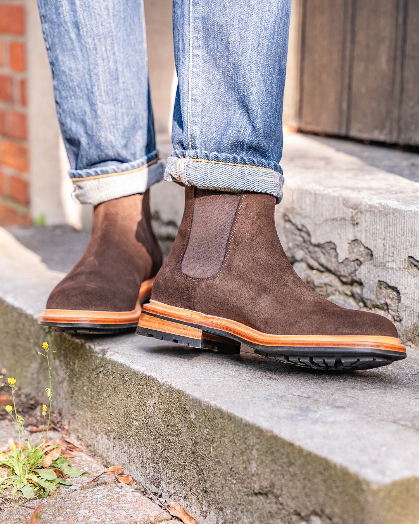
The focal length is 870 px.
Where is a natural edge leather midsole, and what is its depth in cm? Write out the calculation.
Position in the image: (268, 338)
Endpoints: (142, 313), (404, 352)
Span in the image = √((404 − 142)² + (352 − 313)²) = 265 px
Physical span ≈ 29.0 cm
Distance = focal length × physical span / span in the image = 870 × 29.0 / 265 = 95.2 cm
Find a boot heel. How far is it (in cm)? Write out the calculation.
Position in the image: (185, 335)
Endpoints: (138, 323), (239, 349)
Span in the image = √((239 − 138)² + (349 − 323)²) = 104 px
Physical span ≈ 11.9 cm
Distance = focal length × physical span / span in the image = 870 × 11.9 / 104 = 99.5 cm
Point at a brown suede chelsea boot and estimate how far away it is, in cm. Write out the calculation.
Position in the image: (254, 294)
Endpoints: (172, 250), (388, 363)
Span in the image = √((388 − 172)² + (363 − 250)²) = 244 px
Physical span ≈ 27.3 cm
Distance = focal length × physical span / span in the image = 870 × 27.3 / 244 = 97.3 cm
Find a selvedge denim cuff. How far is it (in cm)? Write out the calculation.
Position in the image: (225, 175)
Endpoints: (166, 167), (283, 183)
Span in the image = √((283 − 166)² + (183 − 167)²) = 118 px
Physical span ≈ 13.0 cm
Distance = focal length × physical span / span in the image = 870 × 13.0 / 118 = 95.8 cm
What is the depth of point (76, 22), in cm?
107.3
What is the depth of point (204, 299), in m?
0.981
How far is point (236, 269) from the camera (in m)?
0.974
